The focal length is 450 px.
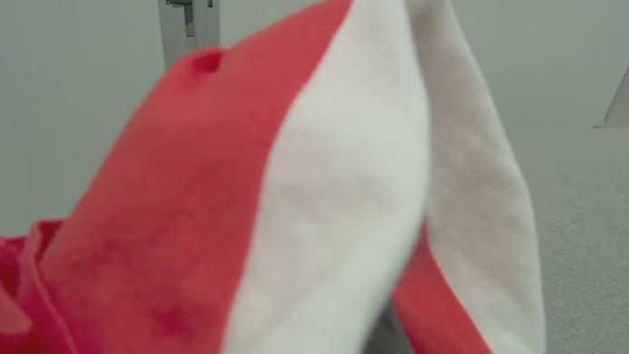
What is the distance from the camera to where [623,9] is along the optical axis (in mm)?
956

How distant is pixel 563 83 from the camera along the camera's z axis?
3.246 feet

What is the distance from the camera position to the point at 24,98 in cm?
62.7

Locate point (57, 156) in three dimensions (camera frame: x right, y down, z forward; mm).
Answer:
(-380, -31, 674)

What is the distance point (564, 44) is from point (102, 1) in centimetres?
84.7

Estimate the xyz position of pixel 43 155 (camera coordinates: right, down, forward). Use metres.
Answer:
(-0.397, -0.032, 0.665)

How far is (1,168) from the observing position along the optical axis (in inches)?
25.63

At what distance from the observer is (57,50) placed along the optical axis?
62.1cm

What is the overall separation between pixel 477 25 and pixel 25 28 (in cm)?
70.4

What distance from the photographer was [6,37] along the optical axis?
59.2 cm

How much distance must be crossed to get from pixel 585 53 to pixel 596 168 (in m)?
0.572

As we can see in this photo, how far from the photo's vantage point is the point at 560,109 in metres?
1.026

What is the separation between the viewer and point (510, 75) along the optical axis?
0.924m

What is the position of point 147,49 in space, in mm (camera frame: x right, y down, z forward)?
(-234, -177, 663)

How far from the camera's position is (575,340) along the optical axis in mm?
279
